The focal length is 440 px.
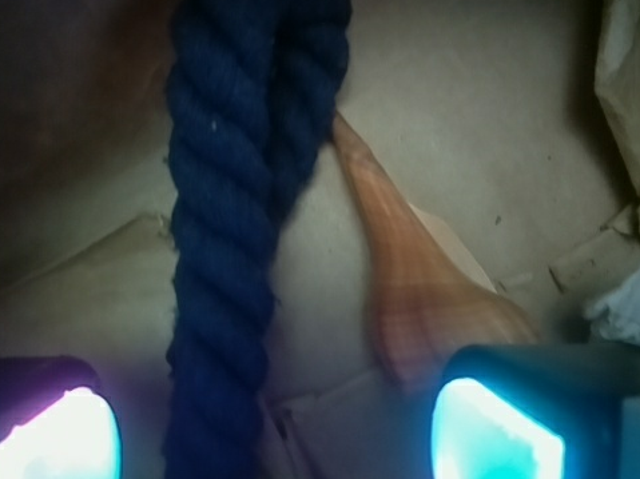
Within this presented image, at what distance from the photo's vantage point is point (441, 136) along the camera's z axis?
11.1 cm

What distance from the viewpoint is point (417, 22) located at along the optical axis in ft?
0.355

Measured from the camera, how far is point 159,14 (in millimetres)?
94

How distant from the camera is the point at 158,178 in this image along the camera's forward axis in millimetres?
97

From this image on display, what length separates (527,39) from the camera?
11.3 centimetres

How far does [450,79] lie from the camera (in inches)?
4.35

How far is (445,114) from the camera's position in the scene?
11.1cm

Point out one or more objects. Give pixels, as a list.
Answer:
- dark navy twisted cotton rope (234, 212)
